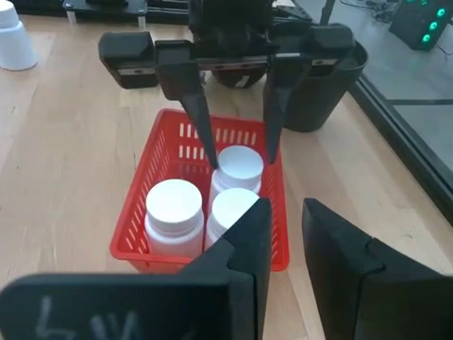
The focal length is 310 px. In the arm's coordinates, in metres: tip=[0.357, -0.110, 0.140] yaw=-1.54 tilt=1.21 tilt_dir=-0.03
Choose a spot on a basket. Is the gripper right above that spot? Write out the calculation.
Basket: at (173, 160)
Going straight down, the gripper lands: below the picture
Offset right in the picture ≈ -0.077 m
Offset up in the picture ≈ 0.170 m
Picture right, in the arm's axes = (cos(yaw), sin(yaw)) = (cos(-1.54), sin(-1.54)) = (0.031, -1.000)
Picture up, in the arm's axes = (-sin(yaw), cos(yaw)) = (1.000, 0.031)
Move = offset right × picture right + offset up × picture up = -0.077 × (0.031, -1.000) + 0.170 × (1.000, 0.031) = (0.168, 0.082) m
Target = tip + move = (0.357, -0.110) + (0.168, 0.082) = (0.525, -0.028) m
Length of the move = √(0.168² + 0.082²) = 0.187 m
Lined up (within 0.02 m)? 0.187 ≥ 0.02, so no
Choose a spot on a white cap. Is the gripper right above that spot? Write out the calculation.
White cap: at (5, 18)
Going straight down, the gripper lands: below the picture
Offset right in the picture ≈ -0.292 m
Offset up in the picture ≈ 0.301 m
Picture right, in the arm's axes = (cos(yaw), sin(yaw)) = (cos(-1.54), sin(-1.54)) = (0.031, -1.000)
Picture up, in the arm's axes = (-sin(yaw), cos(yaw)) = (1.000, 0.031)
Move = offset right × picture right + offset up × picture up = -0.292 × (0.031, -1.000) + 0.301 × (1.000, 0.031) = (0.292, 0.301) m
Target = tip + move = (0.357, -0.110) + (0.292, 0.301) = (0.649, 0.191) m
Length of the move = √(0.292² + 0.301²) = 0.419 m
Lined up (within 0.02 m)? 0.419 ≥ 0.02, so no
